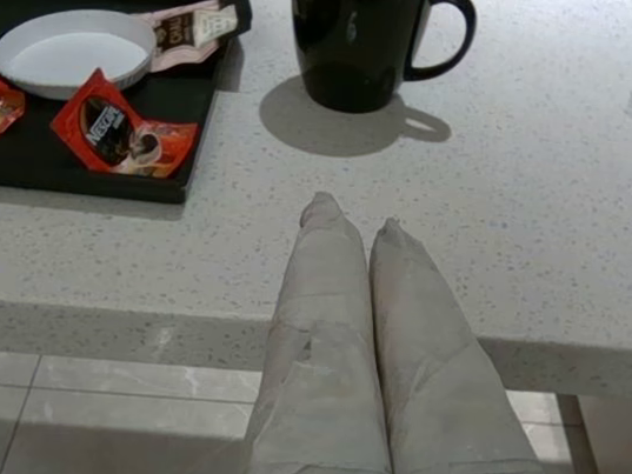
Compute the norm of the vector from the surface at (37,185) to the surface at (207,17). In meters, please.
I'd say 0.180 metres.
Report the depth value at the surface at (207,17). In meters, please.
Roughly 0.498 metres.
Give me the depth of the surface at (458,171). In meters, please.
I'd estimate 0.437 metres.
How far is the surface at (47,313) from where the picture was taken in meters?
I'd say 0.334 metres.
